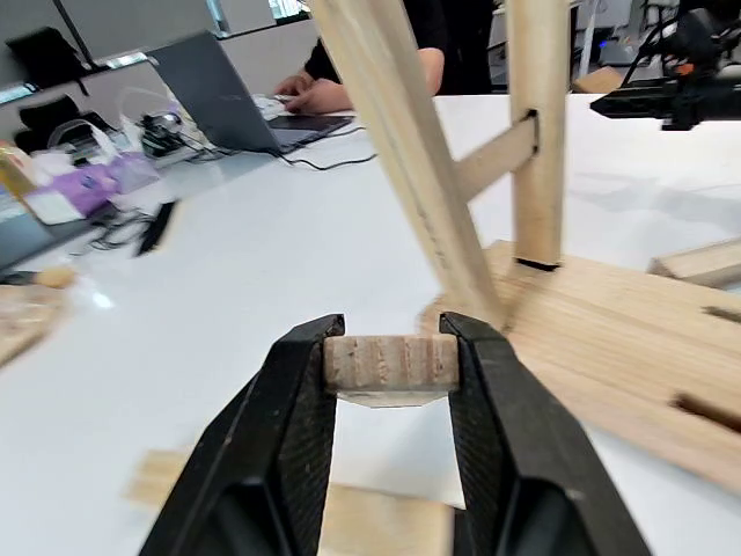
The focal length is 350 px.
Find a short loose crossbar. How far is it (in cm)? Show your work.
Location: (391, 361)
Edges: (325, 371), (459, 370)
Size in pixels = √((459 - 325)² + (371 - 370)²) = 134 px
Actual size ≈ 3.1 cm
Distance from the camera = focal length · actual size / size in pixels = 350 · 3.1 / 134 = 8.1 cm
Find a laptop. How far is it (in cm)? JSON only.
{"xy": [230, 94], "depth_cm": 72.6}
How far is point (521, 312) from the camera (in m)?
0.263
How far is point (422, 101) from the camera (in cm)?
15.8
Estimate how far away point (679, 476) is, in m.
0.185
